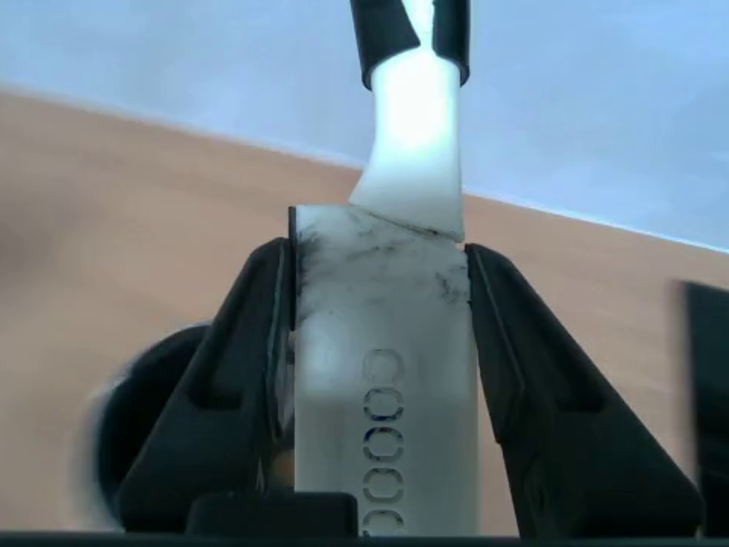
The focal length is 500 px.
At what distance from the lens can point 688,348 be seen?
56.7 centimetres

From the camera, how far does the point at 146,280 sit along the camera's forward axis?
609 mm

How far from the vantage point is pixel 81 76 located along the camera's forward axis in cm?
81.2

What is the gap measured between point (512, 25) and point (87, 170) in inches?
25.06

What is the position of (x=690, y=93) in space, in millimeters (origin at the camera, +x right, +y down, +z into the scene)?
(341, -189, 534)

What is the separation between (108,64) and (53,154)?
170mm

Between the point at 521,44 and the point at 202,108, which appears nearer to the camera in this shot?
the point at 521,44

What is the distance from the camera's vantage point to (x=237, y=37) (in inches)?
25.92

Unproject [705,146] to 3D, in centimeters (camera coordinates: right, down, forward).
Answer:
(37.9, -14.2, 56.8)

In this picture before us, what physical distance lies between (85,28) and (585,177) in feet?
2.47

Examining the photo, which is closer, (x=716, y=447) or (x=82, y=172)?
(x=716, y=447)

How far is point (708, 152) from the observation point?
22.54 inches

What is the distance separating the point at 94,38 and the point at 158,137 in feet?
0.55

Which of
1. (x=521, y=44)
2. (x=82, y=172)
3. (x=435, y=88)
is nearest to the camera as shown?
(x=435, y=88)

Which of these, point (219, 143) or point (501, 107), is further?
point (219, 143)

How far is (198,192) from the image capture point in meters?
0.72

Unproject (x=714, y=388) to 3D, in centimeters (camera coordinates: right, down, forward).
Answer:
(36.6, 12.0, 53.5)

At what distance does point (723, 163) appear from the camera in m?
0.58

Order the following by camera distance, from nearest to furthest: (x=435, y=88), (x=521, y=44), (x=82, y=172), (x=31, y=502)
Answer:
1. (x=435, y=88)
2. (x=31, y=502)
3. (x=521, y=44)
4. (x=82, y=172)

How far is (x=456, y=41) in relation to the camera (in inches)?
5.30

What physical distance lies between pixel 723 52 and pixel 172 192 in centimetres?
67.9

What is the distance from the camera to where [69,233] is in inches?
26.06

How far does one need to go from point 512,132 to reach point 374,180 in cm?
55.6
